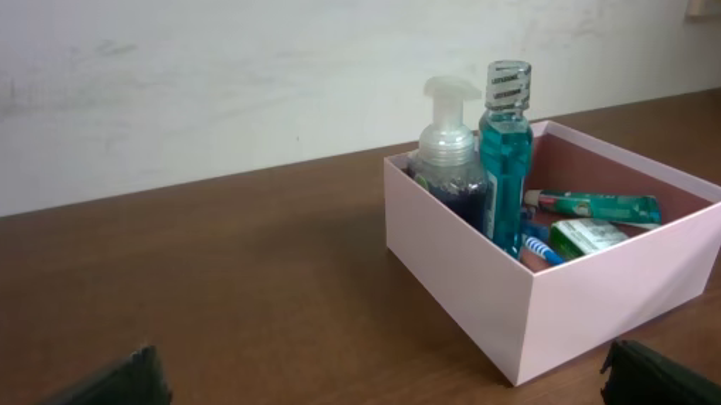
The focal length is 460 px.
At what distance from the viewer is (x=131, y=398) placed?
85 mm

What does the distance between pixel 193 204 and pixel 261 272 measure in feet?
0.588

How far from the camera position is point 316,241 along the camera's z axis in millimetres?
464

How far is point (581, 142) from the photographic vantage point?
42.9 centimetres

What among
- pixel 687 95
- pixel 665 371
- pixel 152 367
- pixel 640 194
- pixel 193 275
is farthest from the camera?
pixel 687 95

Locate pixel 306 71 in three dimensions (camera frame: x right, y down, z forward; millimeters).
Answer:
(-68, -169, 599)

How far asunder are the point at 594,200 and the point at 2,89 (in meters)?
0.617

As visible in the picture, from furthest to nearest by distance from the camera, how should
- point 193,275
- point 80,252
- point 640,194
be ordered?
point 80,252
point 193,275
point 640,194

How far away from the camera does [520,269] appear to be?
0.255 meters

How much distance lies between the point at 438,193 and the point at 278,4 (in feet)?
1.141

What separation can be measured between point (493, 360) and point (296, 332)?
14.7 centimetres

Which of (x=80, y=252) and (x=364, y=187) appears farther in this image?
(x=364, y=187)

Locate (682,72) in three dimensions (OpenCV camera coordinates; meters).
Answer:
(0.588, -0.238, 0.798)

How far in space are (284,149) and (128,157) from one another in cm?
18.9

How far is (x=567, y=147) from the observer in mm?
446

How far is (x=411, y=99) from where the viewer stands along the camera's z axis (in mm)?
660

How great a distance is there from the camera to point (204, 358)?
13.23 inches

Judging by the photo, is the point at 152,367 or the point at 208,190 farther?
the point at 208,190

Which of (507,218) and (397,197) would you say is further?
(397,197)

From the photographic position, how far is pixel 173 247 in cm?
47.4

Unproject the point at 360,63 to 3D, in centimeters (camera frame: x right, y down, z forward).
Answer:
(0.1, -18.6, 61.6)

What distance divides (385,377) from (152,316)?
0.201 meters

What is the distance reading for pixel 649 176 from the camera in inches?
14.53
